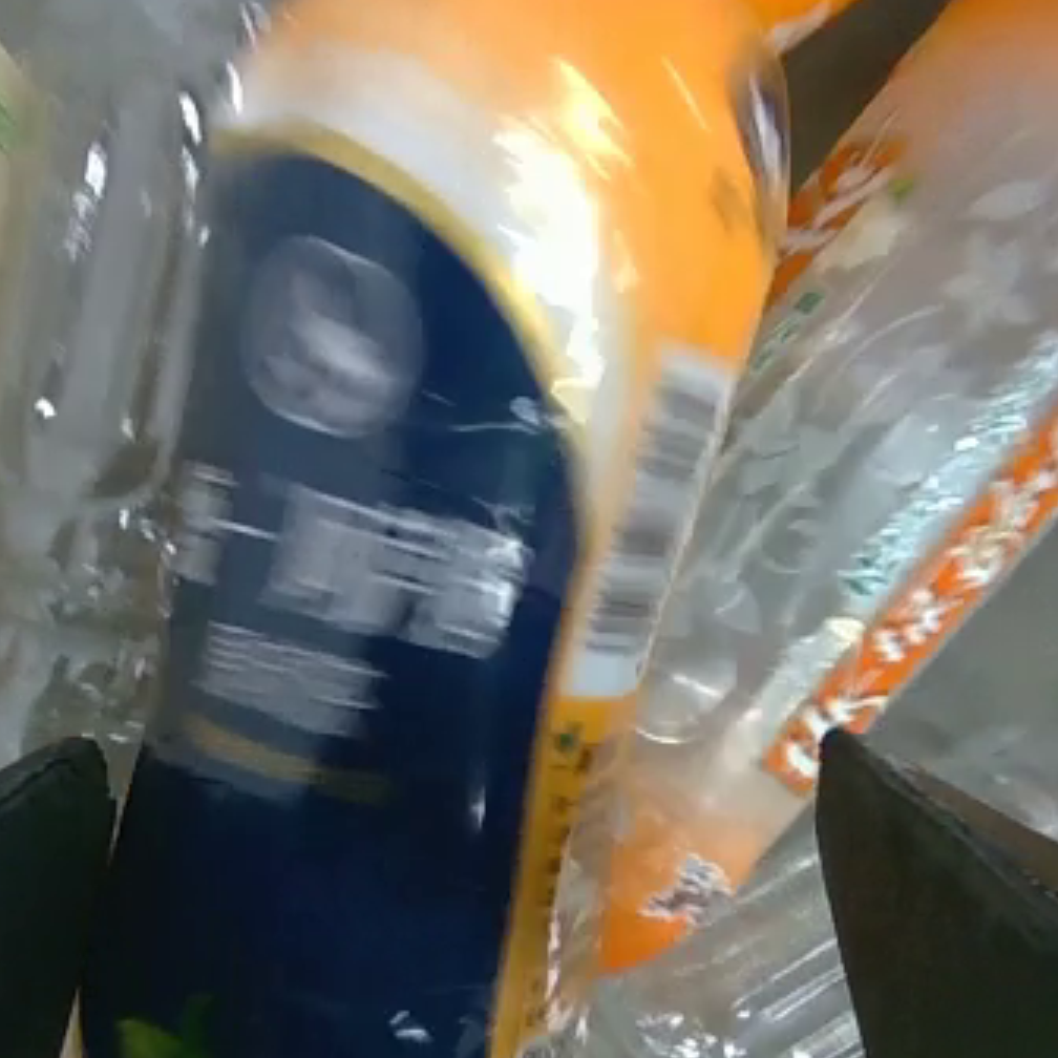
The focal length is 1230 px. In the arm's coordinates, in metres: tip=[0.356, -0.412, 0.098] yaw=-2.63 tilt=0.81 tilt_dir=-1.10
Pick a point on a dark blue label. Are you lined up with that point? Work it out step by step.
Dark blue label: at (373, 640)
Going straight down, the gripper lands at: (458, 768)
Offset right in the picture: about -0.009 m
Offset up in the picture: about 0.019 m
Picture right, in the arm's axes = (cos(yaw), sin(yaw)) = (cos(-2.63), sin(-2.63)) = (-0.872, -0.490)
Picture up, in the arm's axes = (-sin(yaw), cos(yaw)) = (0.490, -0.872)
Move = offset right * picture right + offset up * picture up = -0.009 * (-0.872, -0.490) + 0.019 * (0.490, -0.872) = (0.017, -0.012) m
Target = tip + move = (0.356, -0.412) + (0.017, -0.012) = (0.373, -0.424) m
Length of the move = sqrt(0.017^2 + (-0.012)^2) = 0.021 m
Lined up (within 0.02 m)? 0.021 >= 0.02, so no
